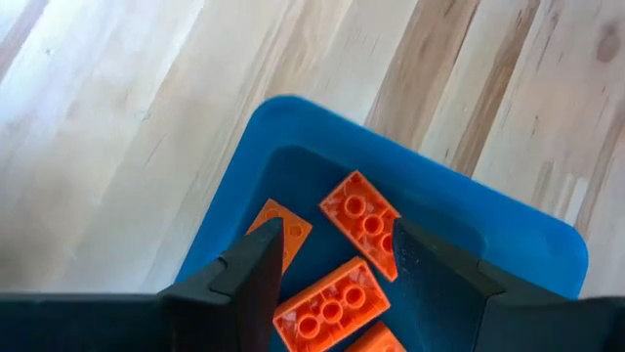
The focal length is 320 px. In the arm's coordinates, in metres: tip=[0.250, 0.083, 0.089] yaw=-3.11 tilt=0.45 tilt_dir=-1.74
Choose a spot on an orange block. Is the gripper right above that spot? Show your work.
Orange block: at (356, 208)
Where the gripper would land: (316, 221)
Error right in the picture: about 0.024 m
Error up in the picture: about 0.008 m
Picture right, in the arm's axes = (cos(yaw), sin(yaw)) = (cos(-3.11), sin(-3.11)) = (-1.000, -0.032)
Picture up, in the arm's axes = (-sin(yaw), cos(yaw)) = (0.032, -1.000)
Move = error right * picture right + error up * picture up = 0.024 * (-1.000, -0.032) + 0.008 * (0.032, -1.000) = (-0.024, -0.009) m
New position = tip + move = (0.250, 0.083) + (-0.024, -0.009) = (0.226, 0.074) m
Distance to move = sqrt((-0.024)^2 + (-0.009)^2) = 0.026 m
Lined up (within 0.02 m)? 0.026 >= 0.02, so no
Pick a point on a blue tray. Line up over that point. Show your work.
Blue tray: at (303, 147)
Where the gripper would land: (316, 221)
Error right in the picture: about -0.009 m
Error up in the picture: about 0.048 m
Picture right, in the arm's axes = (cos(yaw), sin(yaw)) = (cos(-3.11), sin(-3.11)) = (-1.000, -0.032)
Picture up, in the arm's axes = (-sin(yaw), cos(yaw)) = (0.032, -1.000)
Move = error right * picture right + error up * picture up = -0.009 * (-1.000, -0.032) + 0.048 * (0.032, -1.000) = (0.011, -0.048) m
New position = tip + move = (0.250, 0.083) + (0.011, -0.048) = (0.261, 0.035) m
Distance to move = sqrt(0.011^2 + (-0.048)^2) = 0.049 m
Lined up to begin with (within 0.02 m)? 0.049 >= 0.02, so no
